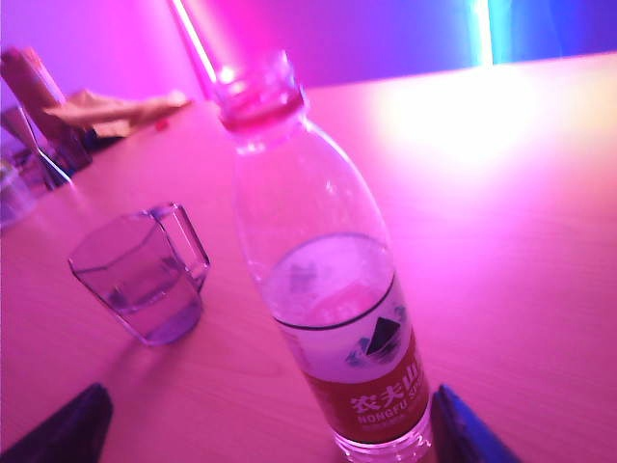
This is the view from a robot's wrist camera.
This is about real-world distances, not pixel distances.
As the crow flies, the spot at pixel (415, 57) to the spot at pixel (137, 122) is 132 cm.
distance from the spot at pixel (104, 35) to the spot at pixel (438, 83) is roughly 188 cm
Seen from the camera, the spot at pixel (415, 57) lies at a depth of 192 cm.
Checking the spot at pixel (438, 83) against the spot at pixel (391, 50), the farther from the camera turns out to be the spot at pixel (391, 50).
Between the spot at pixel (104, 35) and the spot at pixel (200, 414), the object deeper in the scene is the spot at pixel (104, 35).
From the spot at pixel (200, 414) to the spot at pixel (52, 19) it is 209 cm.
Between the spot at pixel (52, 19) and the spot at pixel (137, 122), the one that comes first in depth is the spot at pixel (137, 122).
